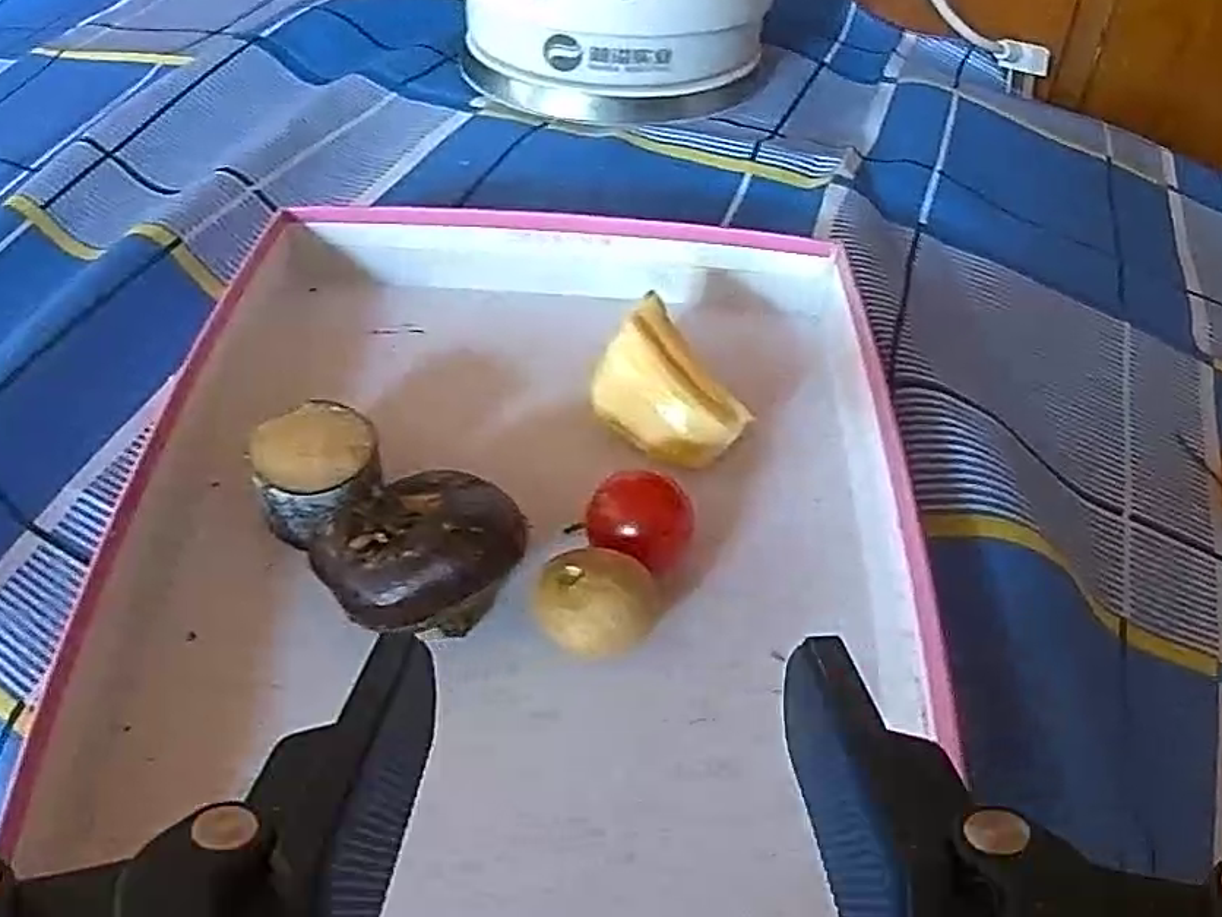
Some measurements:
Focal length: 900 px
**With the gripper opened to 5 centimeters, will the pale round fruit at (592, 603) fit between the fingers? True or false?**
True.

**how far apart the red tomato at (640, 511) and the pale round fruit at (592, 603)
(Unit: cm)**
2.9 centimeters.

